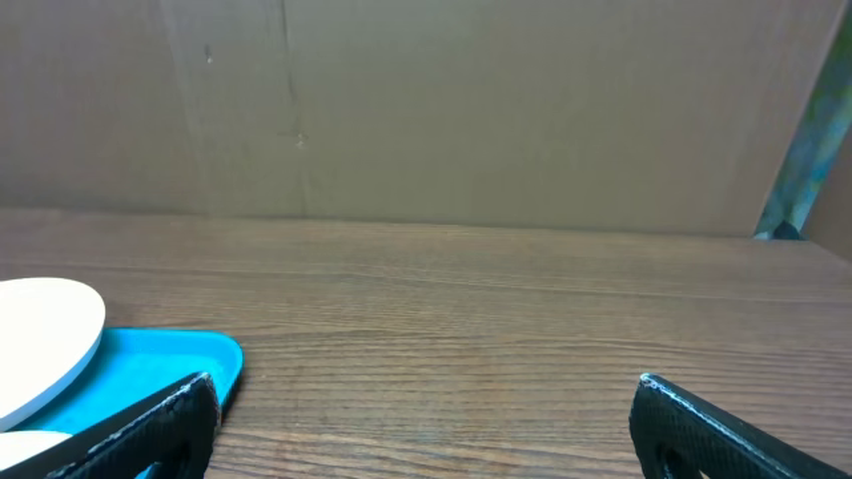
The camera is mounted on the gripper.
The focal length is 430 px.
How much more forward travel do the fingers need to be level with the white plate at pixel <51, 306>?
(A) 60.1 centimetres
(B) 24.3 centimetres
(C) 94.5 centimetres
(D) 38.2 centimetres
B
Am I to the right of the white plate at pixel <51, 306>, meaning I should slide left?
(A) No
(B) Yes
B
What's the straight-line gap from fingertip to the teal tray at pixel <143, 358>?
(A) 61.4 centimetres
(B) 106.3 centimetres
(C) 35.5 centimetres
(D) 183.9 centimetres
C
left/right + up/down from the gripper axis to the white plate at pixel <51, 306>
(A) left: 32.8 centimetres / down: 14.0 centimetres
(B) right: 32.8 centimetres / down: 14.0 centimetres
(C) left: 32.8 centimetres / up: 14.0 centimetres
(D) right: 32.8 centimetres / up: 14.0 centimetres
A
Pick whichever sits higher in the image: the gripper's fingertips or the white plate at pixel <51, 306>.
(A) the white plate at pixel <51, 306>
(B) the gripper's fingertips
A
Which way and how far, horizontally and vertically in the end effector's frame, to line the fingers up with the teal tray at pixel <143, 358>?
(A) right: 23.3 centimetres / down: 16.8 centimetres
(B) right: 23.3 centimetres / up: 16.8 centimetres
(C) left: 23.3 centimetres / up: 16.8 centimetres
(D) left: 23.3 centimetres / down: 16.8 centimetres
D
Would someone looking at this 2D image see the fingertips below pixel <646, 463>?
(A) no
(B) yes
A
